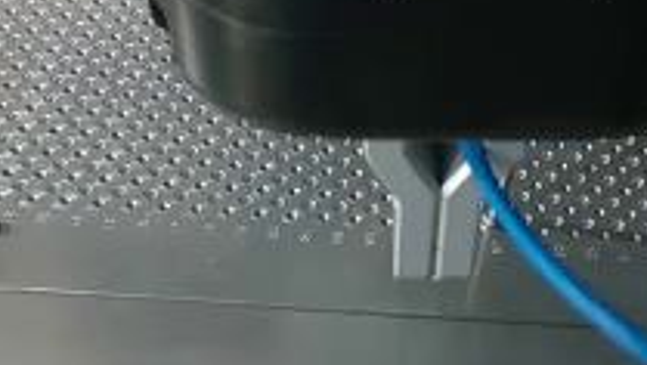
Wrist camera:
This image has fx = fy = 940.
- Find the depth of the point at (x=605, y=187). Say it as you would aloud.
- Six hundred twenty-one millimetres.
- Q: distance between the point at (x=91, y=20) and the point at (x=103, y=85)? Say it as you would aloud.
- Seventy-five millimetres.
- Estimate depth: the point at (x=571, y=329). Say it as you would aloud.
- Five hundred forty-two millimetres.
- closer to camera: the point at (x=91, y=20) or the point at (x=636, y=261)?
- The point at (x=636, y=261).
- The point at (x=614, y=159) is how far from the camera? Say it as you would aloud.
- Six hundred thirty-nine millimetres.
- Tell me how far it is between the point at (x=571, y=329) and the point at (x=614, y=159). Say it as you would aloud.
- One hundred fifty-two millimetres.
- Camera distance of the point at (x=134, y=75)? Say it as you would aloud.
- Six hundred seventy-four millimetres.
